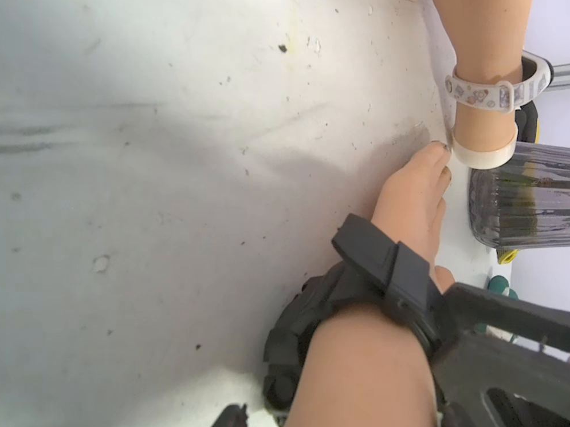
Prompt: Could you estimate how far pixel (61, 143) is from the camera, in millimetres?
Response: about 91 mm

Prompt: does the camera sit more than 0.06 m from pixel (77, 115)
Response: yes

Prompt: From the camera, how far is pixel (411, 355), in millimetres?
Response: about 101 mm

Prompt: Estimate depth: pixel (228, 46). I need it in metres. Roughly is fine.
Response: about 0.12 m

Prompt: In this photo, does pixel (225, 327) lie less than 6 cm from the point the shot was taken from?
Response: no

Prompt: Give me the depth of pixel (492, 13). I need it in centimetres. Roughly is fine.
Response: about 19 cm

